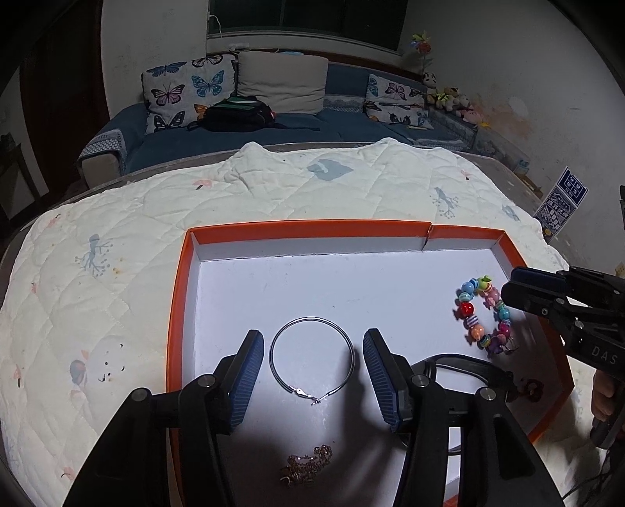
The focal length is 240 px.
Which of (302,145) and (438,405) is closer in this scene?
(438,405)

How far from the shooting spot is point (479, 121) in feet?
4.333

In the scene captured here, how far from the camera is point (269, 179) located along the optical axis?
0.223 m

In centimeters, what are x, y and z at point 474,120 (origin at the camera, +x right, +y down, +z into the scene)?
(132.4, -124.2, 134.0)

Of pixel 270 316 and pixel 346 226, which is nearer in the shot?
pixel 270 316

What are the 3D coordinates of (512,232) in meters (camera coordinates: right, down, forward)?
(0.281, -0.055, 0.248)

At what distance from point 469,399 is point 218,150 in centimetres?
113.9

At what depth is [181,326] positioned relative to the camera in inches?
4.41

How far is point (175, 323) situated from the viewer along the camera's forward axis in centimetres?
10.5

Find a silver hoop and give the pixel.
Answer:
[311, 358]

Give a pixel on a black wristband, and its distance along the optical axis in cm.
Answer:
(457, 360), 12.6 cm

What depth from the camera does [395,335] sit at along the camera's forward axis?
0.480ft

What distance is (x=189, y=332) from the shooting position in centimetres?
12.0

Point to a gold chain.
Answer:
[306,463]

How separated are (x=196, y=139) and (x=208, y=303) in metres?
1.203

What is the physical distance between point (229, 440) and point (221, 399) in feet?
0.167

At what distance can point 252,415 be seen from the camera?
0.352ft

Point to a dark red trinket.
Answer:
(531, 389)

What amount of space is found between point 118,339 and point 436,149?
512 mm

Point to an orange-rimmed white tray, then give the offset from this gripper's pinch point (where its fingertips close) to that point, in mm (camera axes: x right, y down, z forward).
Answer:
(312,228), offset (0, -64, 29)

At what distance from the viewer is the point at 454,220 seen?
23.2 cm

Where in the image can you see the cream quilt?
(117, 242)

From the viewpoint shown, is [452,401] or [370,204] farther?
[370,204]
